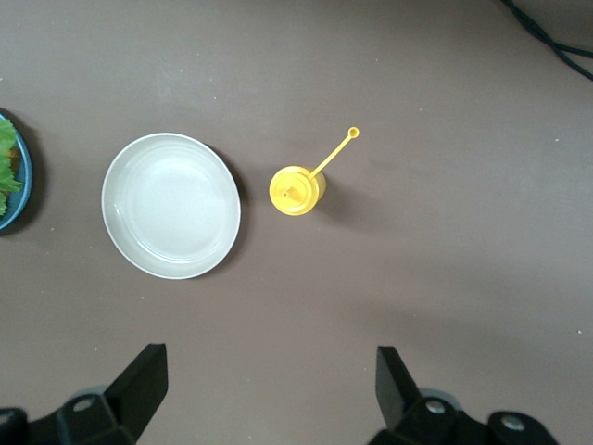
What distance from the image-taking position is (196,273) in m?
0.492

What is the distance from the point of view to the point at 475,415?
494 millimetres

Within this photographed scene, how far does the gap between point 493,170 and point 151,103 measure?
18.07 inches

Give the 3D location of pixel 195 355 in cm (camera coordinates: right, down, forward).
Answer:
(-15.7, 19.9, 54.0)

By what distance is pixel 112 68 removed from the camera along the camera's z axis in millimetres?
491

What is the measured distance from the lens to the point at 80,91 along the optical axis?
503mm

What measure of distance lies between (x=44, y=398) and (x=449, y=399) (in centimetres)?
63.9

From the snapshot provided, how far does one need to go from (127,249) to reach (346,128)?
0.348 m

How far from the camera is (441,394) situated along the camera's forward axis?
0.495 meters

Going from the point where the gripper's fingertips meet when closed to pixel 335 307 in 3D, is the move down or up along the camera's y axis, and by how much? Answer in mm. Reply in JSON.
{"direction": "down", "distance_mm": 56}

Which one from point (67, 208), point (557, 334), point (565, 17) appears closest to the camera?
point (565, 17)

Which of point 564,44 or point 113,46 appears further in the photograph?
point 113,46

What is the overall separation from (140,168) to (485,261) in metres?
0.480

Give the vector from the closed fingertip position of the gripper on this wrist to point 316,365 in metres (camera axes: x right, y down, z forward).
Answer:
(0.036, 0.144, 0.351)

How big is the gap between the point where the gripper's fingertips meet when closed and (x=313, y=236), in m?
0.327

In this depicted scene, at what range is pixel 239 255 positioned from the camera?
0.506 meters

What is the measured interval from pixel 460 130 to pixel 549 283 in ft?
0.746

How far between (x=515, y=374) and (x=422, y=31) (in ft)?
1.513

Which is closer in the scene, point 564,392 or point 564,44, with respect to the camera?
point 564,44

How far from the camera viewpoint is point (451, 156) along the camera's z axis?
44.9 cm

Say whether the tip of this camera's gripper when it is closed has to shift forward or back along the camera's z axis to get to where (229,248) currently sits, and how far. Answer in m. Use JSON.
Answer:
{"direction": "forward", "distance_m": 0.319}

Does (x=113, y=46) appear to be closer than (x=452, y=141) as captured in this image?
No

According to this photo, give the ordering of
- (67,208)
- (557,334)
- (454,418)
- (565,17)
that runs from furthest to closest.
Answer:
(67,208) → (557,334) → (565,17) → (454,418)

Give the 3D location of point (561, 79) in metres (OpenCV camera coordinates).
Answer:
(0.312, -0.171, 0.421)

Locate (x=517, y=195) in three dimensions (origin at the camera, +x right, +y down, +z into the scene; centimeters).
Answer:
(27.4, -3.6, 44.5)

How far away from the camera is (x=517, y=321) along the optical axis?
1.534 feet

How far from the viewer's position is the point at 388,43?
43.9 cm
